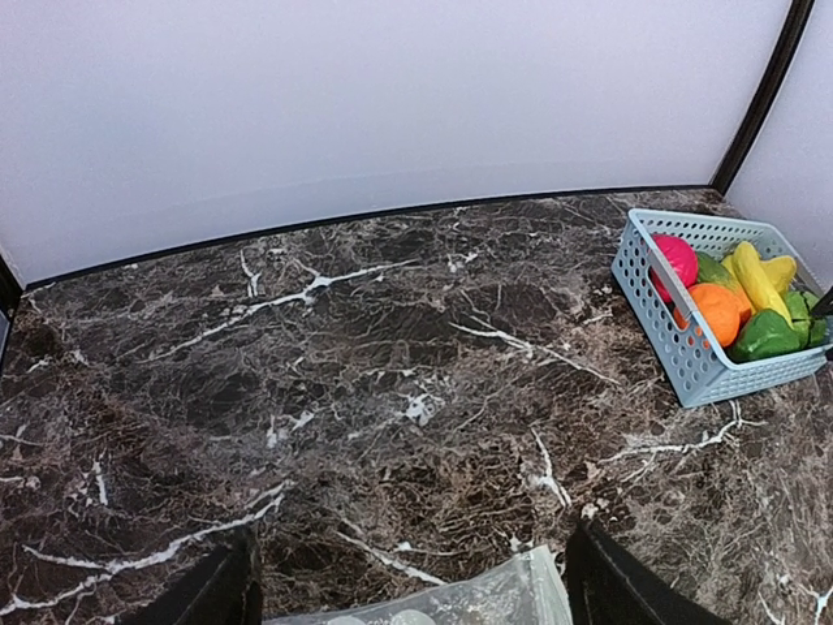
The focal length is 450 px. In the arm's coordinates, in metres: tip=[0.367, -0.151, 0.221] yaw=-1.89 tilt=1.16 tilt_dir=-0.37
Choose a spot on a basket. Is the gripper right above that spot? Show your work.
Basket: pixel (704, 376)
Spot straight below the gripper: (378, 609)
Offset right in the image ≈ 0.283 m
Offset up in the image ≈ 0.162 m
Image right, in the arm's axes = (cos(yaw), sin(yaw)) = (cos(-1.89), sin(-1.89)) = (-0.314, -0.949)
Image up, in the arm's axes = (-sin(yaw), cos(yaw)) = (0.949, -0.314)
Move = offset right × image right + offset up × image up = 0.283 × (-0.314, -0.949) + 0.162 × (0.949, -0.314) = (0.065, -0.319) m
Target = tip + move = (0.367, -0.151) + (0.065, -0.319) = (0.432, -0.470) m
Distance to move = √(0.065² + (-0.319)²) = 0.326 m
Lined up (within 0.02 m)? 0.326 ≥ 0.02, so no
